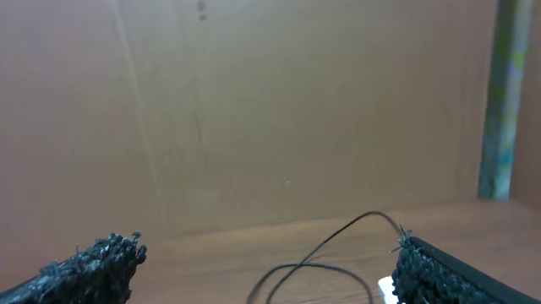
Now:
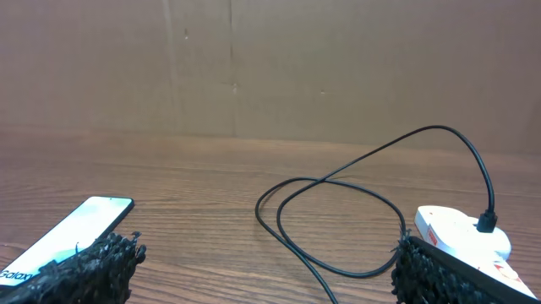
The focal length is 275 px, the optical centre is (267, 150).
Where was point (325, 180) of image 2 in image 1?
[303, 263]
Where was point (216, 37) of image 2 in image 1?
[191, 152]
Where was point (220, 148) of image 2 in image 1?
[207, 245]
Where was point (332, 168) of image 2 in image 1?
[307, 250]
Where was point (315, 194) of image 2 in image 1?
[296, 280]
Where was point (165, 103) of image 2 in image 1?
[152, 211]
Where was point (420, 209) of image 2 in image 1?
[380, 282]
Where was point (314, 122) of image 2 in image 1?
[285, 207]
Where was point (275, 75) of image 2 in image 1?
[246, 174]
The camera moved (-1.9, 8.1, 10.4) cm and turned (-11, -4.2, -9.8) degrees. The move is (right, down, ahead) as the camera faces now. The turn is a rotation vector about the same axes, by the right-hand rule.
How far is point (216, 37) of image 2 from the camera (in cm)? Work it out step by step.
Same point in image 1: (191, 152)
Lens distortion: small
Corrected for the turn = (191, 152) rotated by (11, 4.2, 9.8) degrees = (216, 88)
Disparity in y = 88 - 37 = 51 px
Pixels from centre = 88 - 150 = -62 px
Depth = (focal length * move down - pixels from centre * move ahead) / disparity = (275 * 8.1 - (-62) * 10.4) / 51 = (2227.5 - (-644.8)) / 51 = 2872.3 / 51 = 56.3 cm
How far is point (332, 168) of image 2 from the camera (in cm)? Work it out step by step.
Same point in image 1: (307, 250)
Lens distortion: small
Corrected for the turn = (307, 250) rotated by (11, 4.2, 9.8) degrees = (313, 201)
Disparity in y = 201 - 168 = 33 px
Pixels from centre = 201 - 150 = 51 px
Depth = (focal length * move down - pixels from centre * move ahead) / disparity = (275 * 8.1 - 51 * 10.4) / 33 = (2227.5 - 530.4) / 33 = 1697.1 / 33 = 51.4 cm
